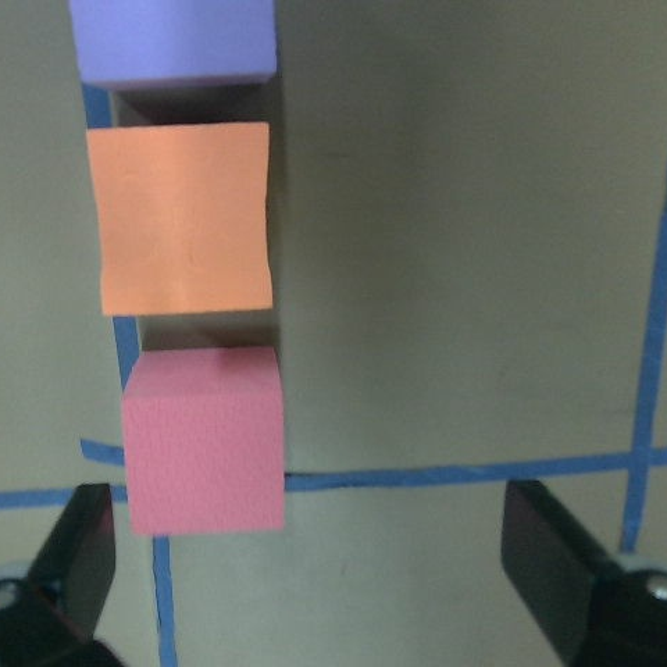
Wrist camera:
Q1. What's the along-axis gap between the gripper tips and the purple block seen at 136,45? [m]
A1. 0.058 m

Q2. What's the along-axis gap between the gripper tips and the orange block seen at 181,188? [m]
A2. 0.066 m

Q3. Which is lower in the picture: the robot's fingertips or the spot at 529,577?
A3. the spot at 529,577

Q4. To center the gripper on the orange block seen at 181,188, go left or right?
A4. left

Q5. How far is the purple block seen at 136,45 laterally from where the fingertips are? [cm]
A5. left 5.0 cm

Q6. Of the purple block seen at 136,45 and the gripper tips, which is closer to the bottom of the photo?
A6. the gripper tips

